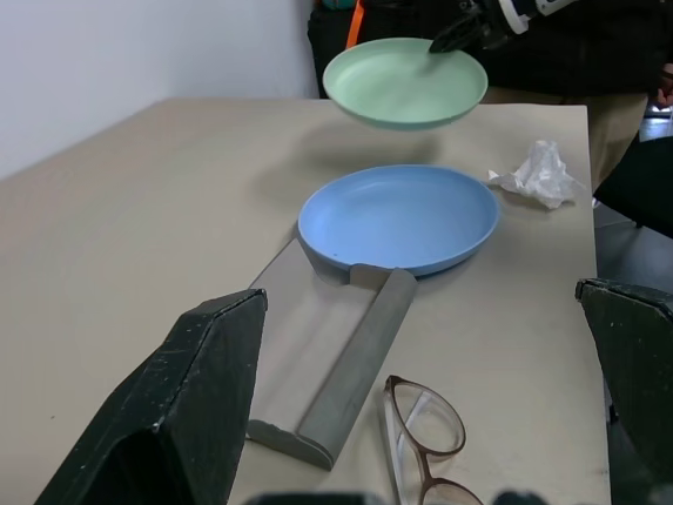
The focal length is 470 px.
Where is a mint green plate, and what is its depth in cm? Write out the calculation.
Pixel: (388, 82)
Edges: (324, 84), (486, 84)
Apparent size = 486 − 324 = 162 px
Real size ≈ 18.2 cm
Distance = focal length × real size ÷ apparent size = 470 × 18.2 ÷ 162 = 52.8 cm
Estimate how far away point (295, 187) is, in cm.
51.9
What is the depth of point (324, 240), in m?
0.42
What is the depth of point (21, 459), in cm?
26.4
